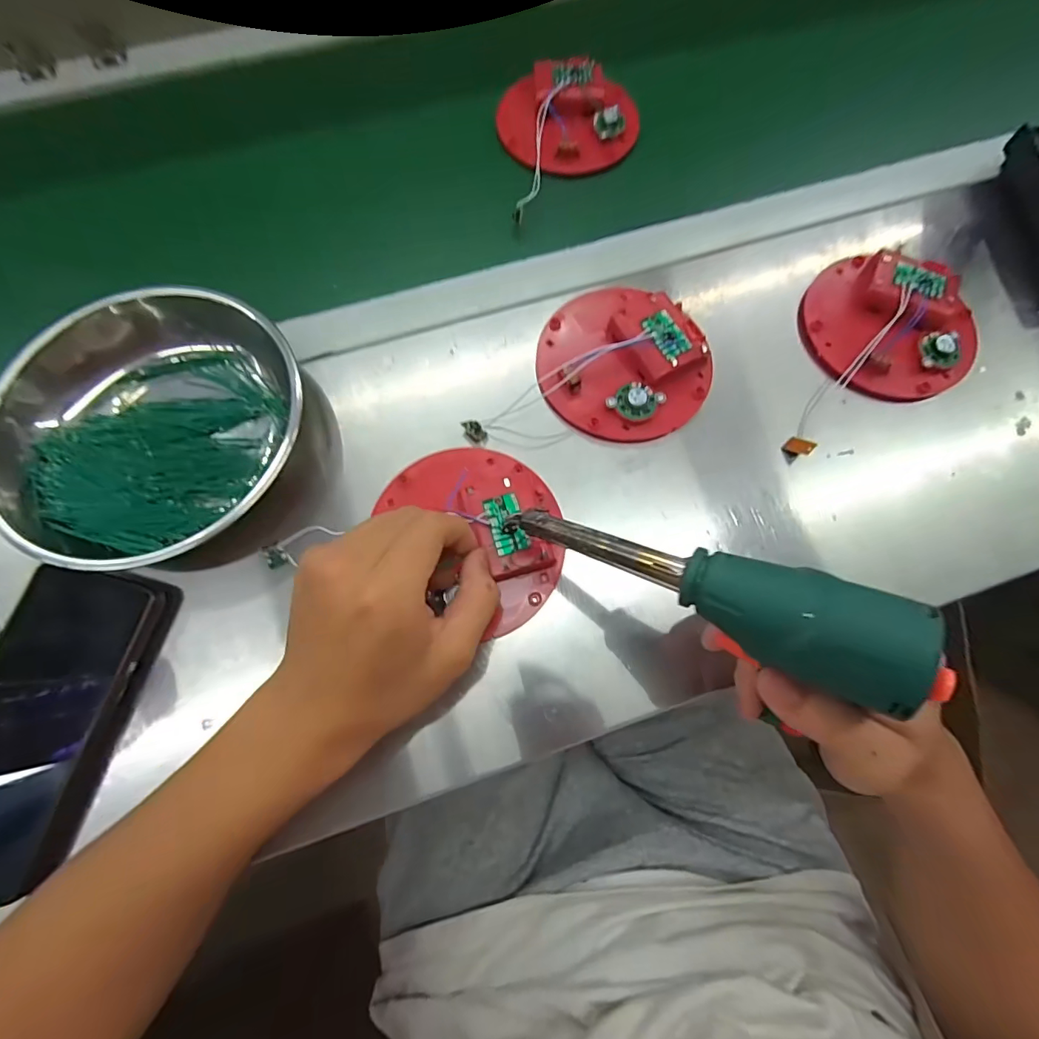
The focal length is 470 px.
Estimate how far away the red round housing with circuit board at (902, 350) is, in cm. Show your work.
Edges: (797, 325), (976, 325)
Actual size ≈ 12.9 cm
Size in pixels = 976 − 797 = 179 px
Distance from the camera = focal length × actual size ÷ size in pixels = 470 × 12.9 ÷ 179 = 33.9 cm
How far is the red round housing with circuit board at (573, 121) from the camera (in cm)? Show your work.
Edges: (495, 120), (640, 120)
Actual size ≈ 12.6 cm
Size in pixels = 640 − 495 = 145 px
Distance from the camera = focal length × actual size ÷ size in pixels = 470 × 12.6 ÷ 145 = 40.8 cm
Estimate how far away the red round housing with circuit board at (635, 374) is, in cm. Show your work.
Edges: (535, 365), (713, 365)
Actual size ≈ 12.4 cm
Size in pixels = 713 − 535 = 178 px
Distance from the camera = focal length × actual size ÷ size in pixels = 470 × 12.4 ÷ 178 = 32.7 cm
